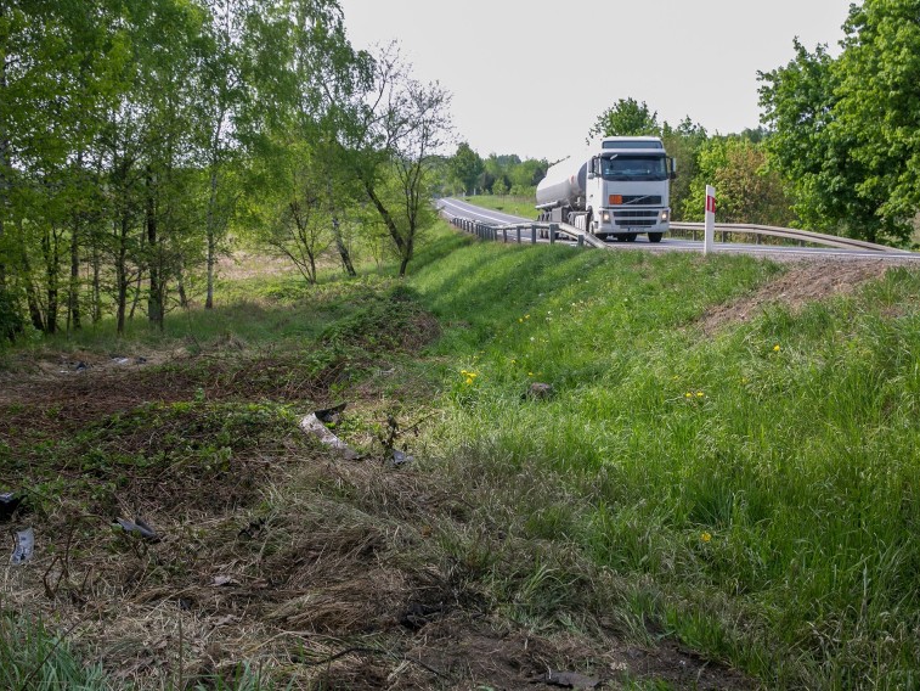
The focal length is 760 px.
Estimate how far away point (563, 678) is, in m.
3.22
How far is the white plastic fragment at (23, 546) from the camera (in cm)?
440.0
